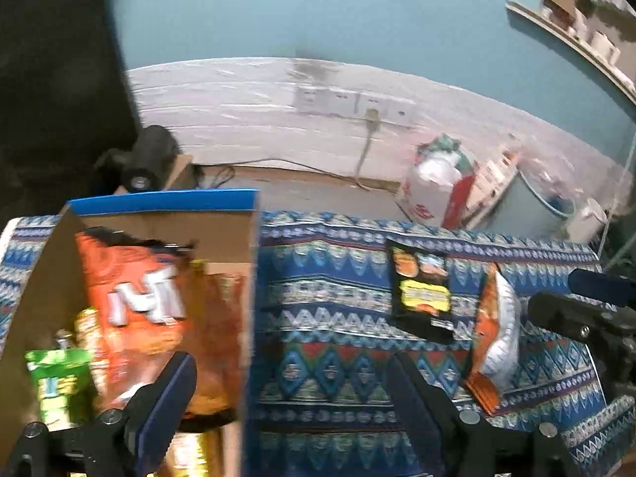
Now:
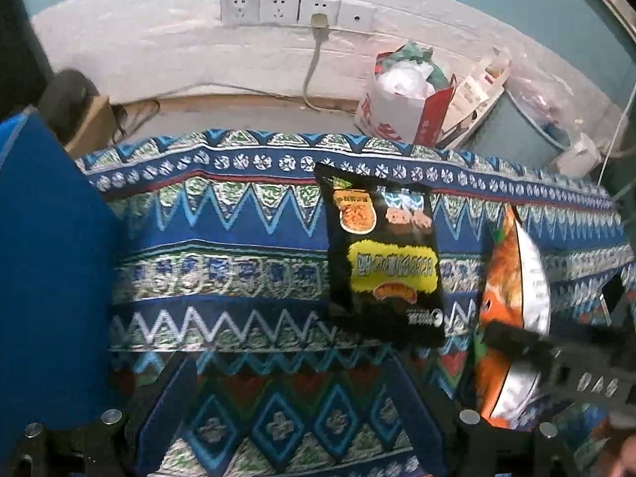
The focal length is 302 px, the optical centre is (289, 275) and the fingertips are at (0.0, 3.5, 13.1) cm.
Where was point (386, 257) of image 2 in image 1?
[421, 289]
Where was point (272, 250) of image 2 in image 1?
[361, 284]
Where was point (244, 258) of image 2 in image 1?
[347, 287]
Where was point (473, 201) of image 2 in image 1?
[474, 262]
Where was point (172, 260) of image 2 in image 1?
[308, 283]
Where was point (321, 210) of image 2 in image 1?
[386, 265]
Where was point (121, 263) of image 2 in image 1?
[272, 283]
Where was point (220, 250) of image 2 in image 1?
[335, 281]
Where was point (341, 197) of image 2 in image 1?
[398, 257]
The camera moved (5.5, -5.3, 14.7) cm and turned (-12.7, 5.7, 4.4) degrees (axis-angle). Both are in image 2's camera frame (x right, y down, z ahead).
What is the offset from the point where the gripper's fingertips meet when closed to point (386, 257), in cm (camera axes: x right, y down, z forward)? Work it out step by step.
In image 1: (421, 289)
Lens distortion: small
Corrected for the turn = (421, 289) rotated by (12.7, -5.7, -4.4) degrees = (387, 213)
Shift in y = 213 - 257 = -44 px
Pixels from centre = 213 - 275 = -62 px
Depth = (focal length · move down - pixels from centre · move ahead) / shift = (302 · (-5.3) - (-62) · 14.7) / (-44) = (-1600.6 - (-911.4)) / (-44) = -689.2 / (-44) = 15.7 cm
Right of the camera ≈ 5.2 cm
Down from the camera ≈ -1.0 cm
From the fingertips = (right, down, depth) - fingertips = (5.2, -1.0, 15.7) - (0.0, 3.5, 13.1) = (5.2, -4.5, 2.6) cm
Would closing now pinch that exact spot? no
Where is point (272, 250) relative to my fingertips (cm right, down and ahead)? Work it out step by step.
In image 1: (361, 284)
Lens distortion: small
Corrected for the turn = (361, 284) rotated by (12.7, -5.7, -4.4) degrees = (329, 212)
Shift in x = 329 - 272 = 57 px
Pixels from centre = 329 - 289 = 40 px
Depth = (focal length · move right - pixels from centre · move ahead) / shift = (302 · 5.5 - 40 · 14.7) / 57 = (1661 - 588) / 57 = 1073 / 57 = 18.8 cm
Right of the camera = (x - centre x) · depth / focal length = (272 - 289) · 18.8 / 302 = -1.1 cm
Down from the camera = (y - centre y) · depth / focal length = (250 - 275) · 18.8 / 302 = -1.6 cm
From the fingertips = (right, down, depth) - fingertips = (-1.1, -1.6, 18.8) - (0.0, 3.5, 13.1) = (-1.1, -5.1, 5.7) cm
Would closing now pinch that exact spot? no
